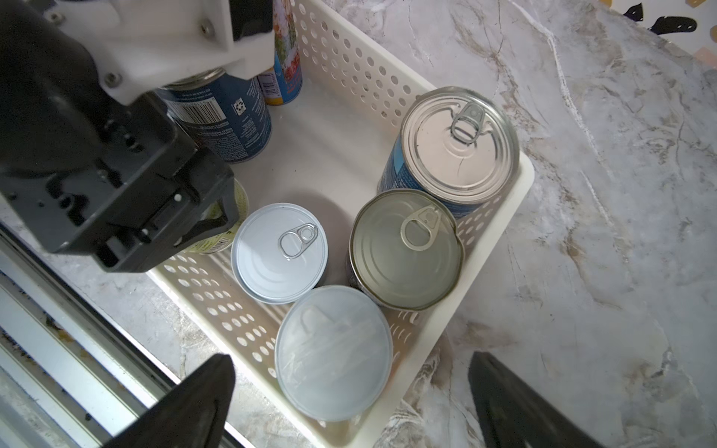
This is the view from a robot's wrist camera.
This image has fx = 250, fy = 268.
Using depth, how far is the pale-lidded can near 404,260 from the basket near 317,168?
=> 0.163 m
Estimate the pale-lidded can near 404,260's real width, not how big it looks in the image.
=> 0.074 m
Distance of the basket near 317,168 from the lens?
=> 0.282 m
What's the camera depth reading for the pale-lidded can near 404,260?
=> 0.159 m
